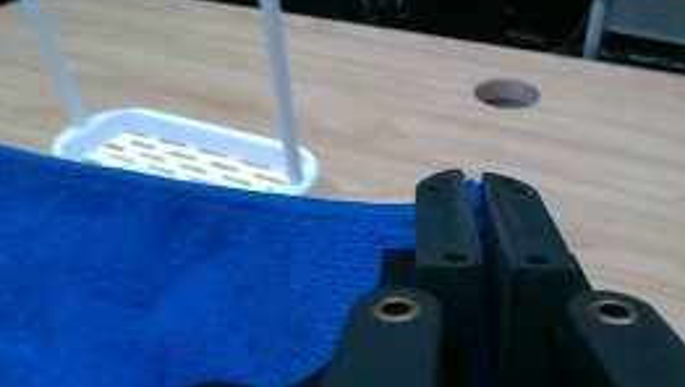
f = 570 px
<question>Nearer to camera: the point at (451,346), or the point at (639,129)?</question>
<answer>The point at (451,346).</answer>
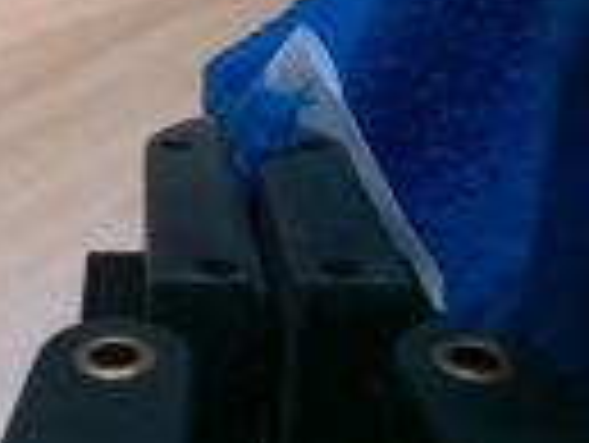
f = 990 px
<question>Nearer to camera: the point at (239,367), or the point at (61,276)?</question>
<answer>The point at (239,367).</answer>
